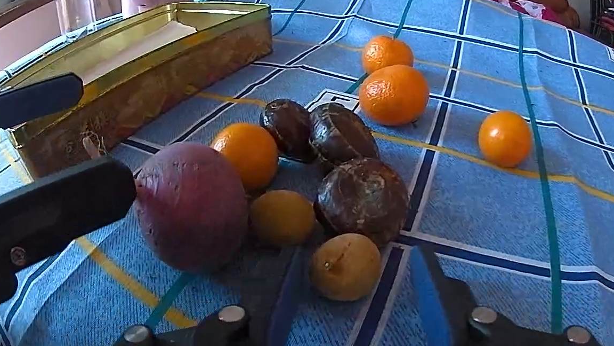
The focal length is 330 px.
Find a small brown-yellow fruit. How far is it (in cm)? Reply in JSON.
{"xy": [346, 265], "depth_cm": 11.3}
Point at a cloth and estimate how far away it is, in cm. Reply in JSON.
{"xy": [600, 190], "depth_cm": 17.9}
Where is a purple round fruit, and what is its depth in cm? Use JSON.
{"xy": [192, 200], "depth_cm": 10.1}
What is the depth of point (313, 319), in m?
0.113
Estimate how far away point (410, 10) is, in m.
0.397
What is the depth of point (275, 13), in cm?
42.8
